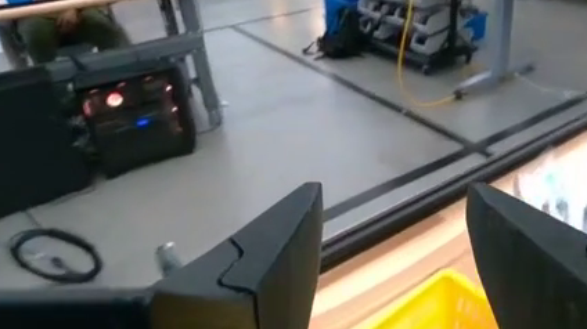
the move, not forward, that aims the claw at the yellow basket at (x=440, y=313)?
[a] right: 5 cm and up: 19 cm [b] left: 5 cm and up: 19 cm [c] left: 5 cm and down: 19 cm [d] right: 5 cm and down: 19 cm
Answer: [d] right: 5 cm and down: 19 cm
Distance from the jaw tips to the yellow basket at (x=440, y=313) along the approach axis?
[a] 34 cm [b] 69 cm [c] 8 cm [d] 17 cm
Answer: [d] 17 cm
